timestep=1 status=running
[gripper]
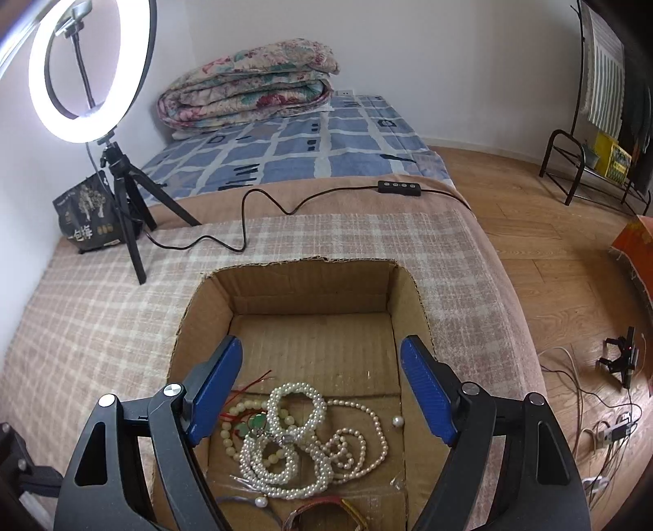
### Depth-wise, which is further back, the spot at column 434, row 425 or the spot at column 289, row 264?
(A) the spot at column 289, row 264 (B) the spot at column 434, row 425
A

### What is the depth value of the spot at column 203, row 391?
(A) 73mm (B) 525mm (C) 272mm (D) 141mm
A

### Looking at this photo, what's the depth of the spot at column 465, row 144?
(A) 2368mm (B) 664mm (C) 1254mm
C

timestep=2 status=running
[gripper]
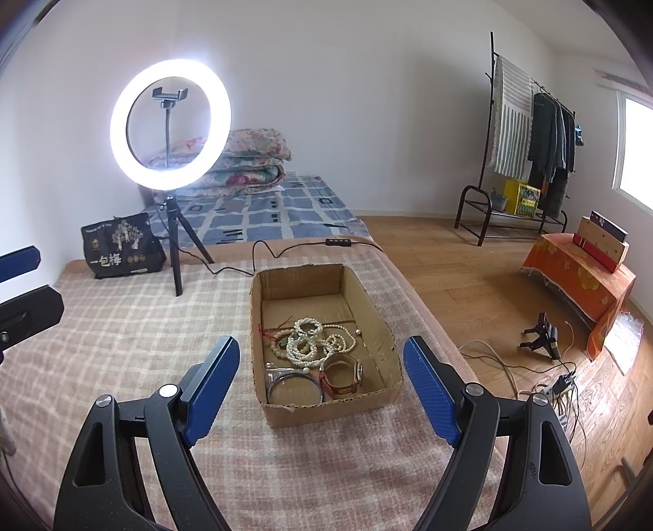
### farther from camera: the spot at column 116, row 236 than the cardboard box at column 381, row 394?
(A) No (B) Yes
B

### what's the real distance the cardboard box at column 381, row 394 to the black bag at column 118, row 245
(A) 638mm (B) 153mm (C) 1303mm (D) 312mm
A

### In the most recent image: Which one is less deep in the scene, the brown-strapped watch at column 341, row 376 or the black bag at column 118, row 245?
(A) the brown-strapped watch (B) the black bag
A

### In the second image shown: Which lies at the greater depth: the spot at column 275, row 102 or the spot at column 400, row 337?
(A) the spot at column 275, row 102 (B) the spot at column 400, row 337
A

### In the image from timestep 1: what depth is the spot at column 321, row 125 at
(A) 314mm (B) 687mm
B

